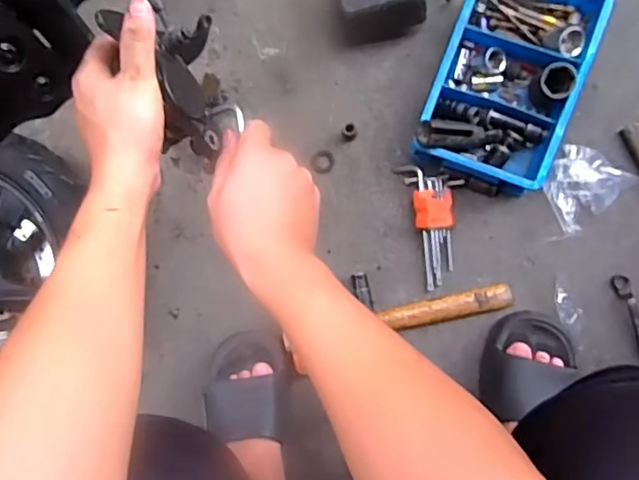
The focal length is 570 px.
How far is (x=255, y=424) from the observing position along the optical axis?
2.512 feet

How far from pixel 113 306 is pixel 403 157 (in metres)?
0.54

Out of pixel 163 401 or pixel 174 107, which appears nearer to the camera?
pixel 174 107

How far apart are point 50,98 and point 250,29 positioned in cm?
43.3

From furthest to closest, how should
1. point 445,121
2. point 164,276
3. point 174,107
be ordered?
point 164,276
point 445,121
point 174,107

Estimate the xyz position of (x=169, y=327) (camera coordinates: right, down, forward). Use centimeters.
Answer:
(-21.9, 12.7, 82.3)

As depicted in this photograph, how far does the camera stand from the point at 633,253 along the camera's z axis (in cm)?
77.0

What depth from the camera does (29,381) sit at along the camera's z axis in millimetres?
310

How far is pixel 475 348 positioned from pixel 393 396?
489 mm

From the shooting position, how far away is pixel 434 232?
0.78 meters

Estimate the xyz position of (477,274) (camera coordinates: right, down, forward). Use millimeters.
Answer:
(213, 47, 795)

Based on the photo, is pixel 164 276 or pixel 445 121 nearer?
pixel 445 121

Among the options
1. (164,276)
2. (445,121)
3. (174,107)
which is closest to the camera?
(174,107)

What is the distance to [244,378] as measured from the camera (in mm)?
780

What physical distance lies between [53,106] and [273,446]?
18.35 inches

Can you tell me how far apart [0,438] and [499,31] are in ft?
2.46

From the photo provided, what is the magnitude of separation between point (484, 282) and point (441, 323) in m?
0.08

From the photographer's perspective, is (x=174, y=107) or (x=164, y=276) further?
(x=164, y=276)

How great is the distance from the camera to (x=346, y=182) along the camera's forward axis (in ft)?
2.70

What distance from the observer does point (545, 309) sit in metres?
0.78

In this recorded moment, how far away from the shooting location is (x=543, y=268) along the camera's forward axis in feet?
2.56

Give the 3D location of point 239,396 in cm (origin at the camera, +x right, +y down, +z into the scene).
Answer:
(-11.0, 21.5, 77.6)

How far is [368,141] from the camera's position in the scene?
81.6cm
